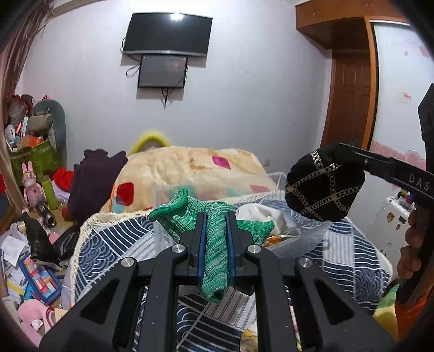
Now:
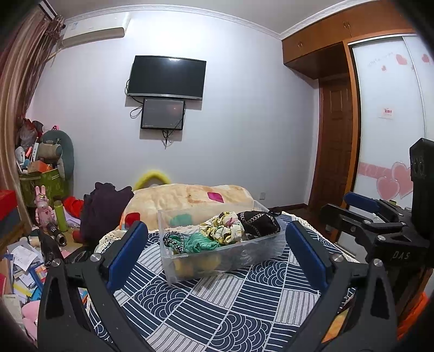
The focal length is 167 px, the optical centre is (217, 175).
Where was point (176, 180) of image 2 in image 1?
[176, 142]
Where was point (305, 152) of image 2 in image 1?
[313, 120]
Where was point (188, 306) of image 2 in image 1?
[202, 333]
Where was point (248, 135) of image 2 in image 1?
[255, 97]
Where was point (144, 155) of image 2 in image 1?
[142, 116]
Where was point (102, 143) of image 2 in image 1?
[95, 107]
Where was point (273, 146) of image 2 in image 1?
[281, 110]
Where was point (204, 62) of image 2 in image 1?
[210, 19]
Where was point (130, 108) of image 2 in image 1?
[126, 68]
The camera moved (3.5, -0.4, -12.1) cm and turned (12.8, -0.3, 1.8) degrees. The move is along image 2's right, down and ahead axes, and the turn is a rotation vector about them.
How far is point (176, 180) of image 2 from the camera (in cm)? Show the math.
Same point in image 1: (176, 142)
Lens distortion: small
Without the rotation = (176, 142) rotated by (-12.8, 0.3, -1.8) degrees = (177, 181)
Shift in x = 177 - 176 = 1 px, too small to triangulate
Depth ≈ 167.0 cm
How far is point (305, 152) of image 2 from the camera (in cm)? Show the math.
Same point in image 1: (313, 120)
Lens distortion: too large to triangulate
Depth ≈ 219.5 cm
